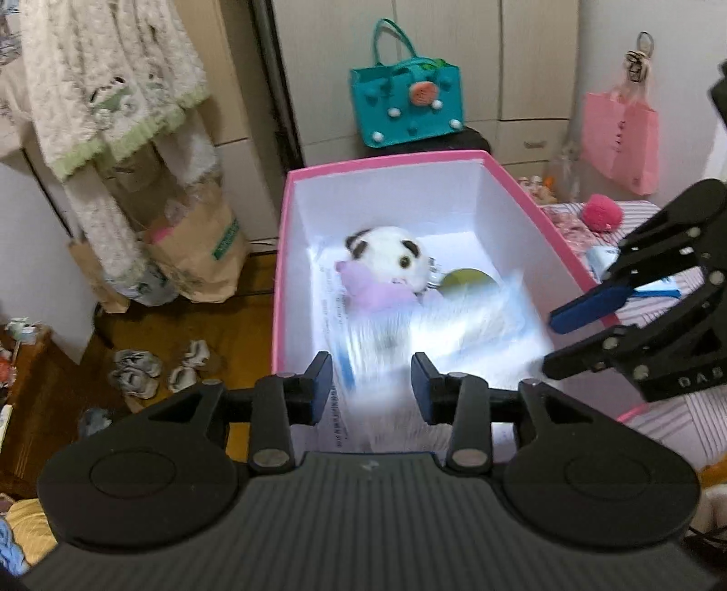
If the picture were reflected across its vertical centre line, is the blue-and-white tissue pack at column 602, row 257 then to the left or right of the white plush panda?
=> Left.
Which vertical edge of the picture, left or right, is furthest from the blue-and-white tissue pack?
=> Left.
